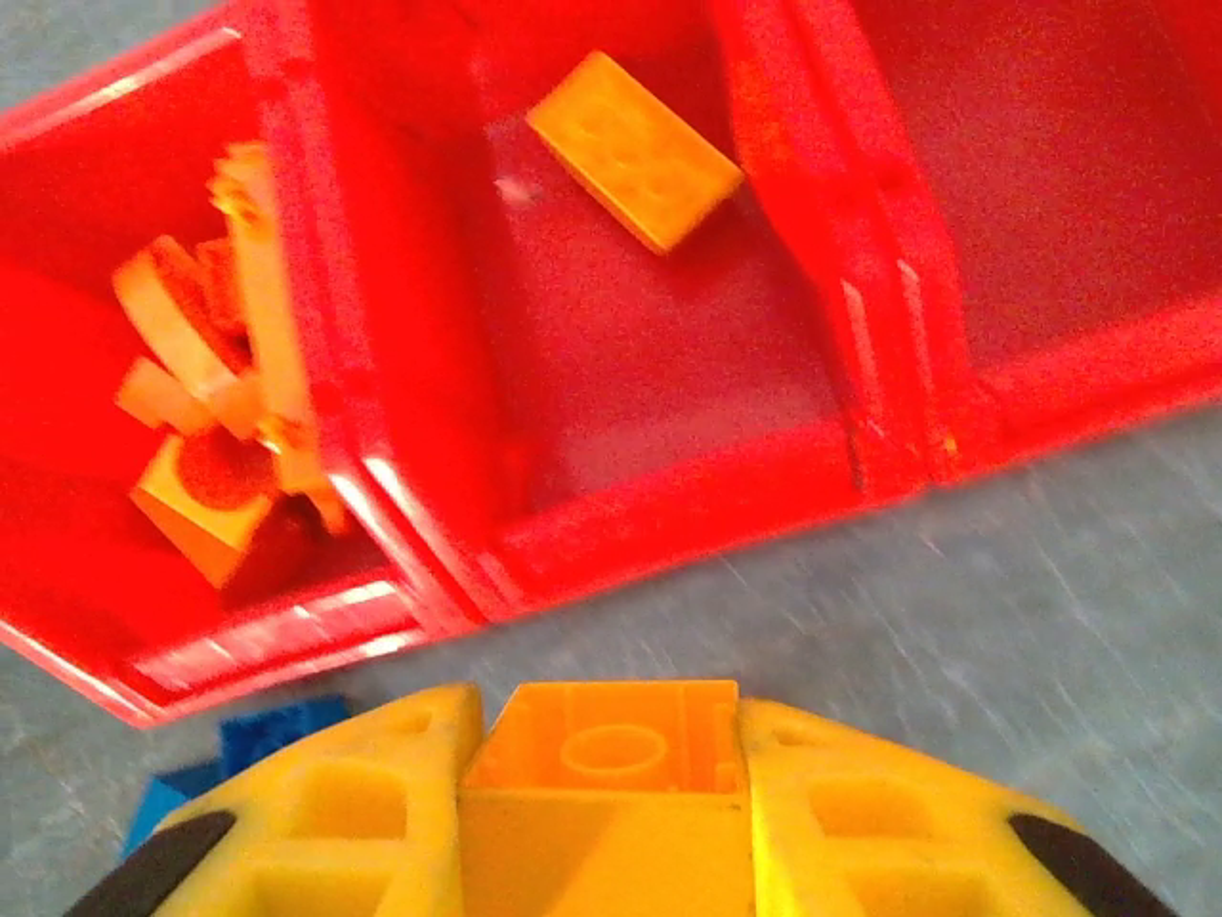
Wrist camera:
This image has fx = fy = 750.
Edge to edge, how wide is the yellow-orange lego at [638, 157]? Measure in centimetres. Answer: The physical width of the yellow-orange lego at [638, 157] comes out to 3.3 cm.
